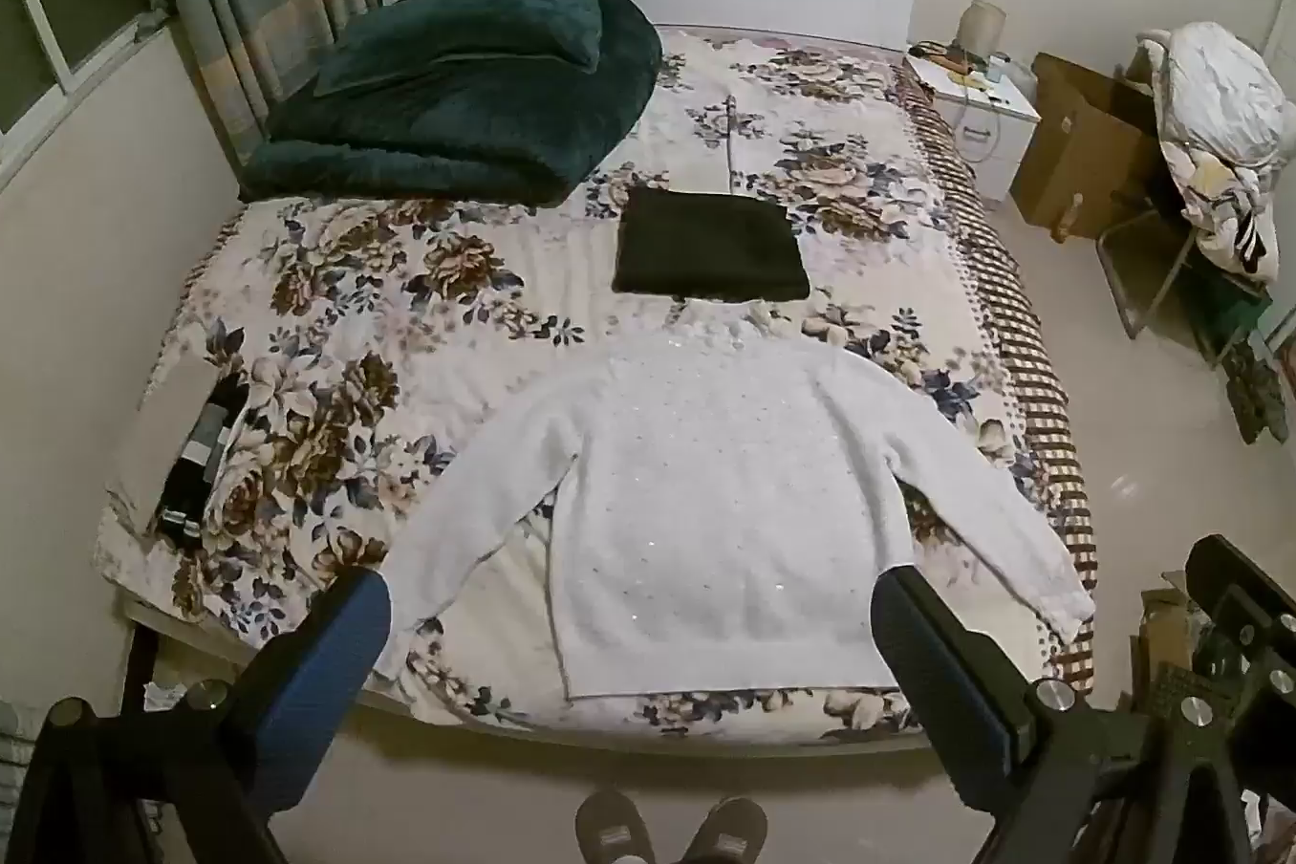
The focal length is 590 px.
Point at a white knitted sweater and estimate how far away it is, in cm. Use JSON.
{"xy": [710, 506], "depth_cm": 73.2}
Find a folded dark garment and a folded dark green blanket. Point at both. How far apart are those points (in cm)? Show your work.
Folded dark garment: pixel (707, 254), depth ~ 93.5 cm
Folded dark green blanket: pixel (462, 95), depth ~ 104.5 cm
Offset across the image ~ 60.2 cm
Depth offset = 104.5 - 93.5 = 11.0 cm
Distance = sqrt(offset across the image**2 + depth offset**2) = sqrt(60.2**2 + 11.0**2) = 61.2 cm
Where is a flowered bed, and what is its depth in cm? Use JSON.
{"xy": [318, 362], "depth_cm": 88.0}
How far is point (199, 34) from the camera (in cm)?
94.3
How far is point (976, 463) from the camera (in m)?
0.726
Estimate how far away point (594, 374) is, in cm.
85.4
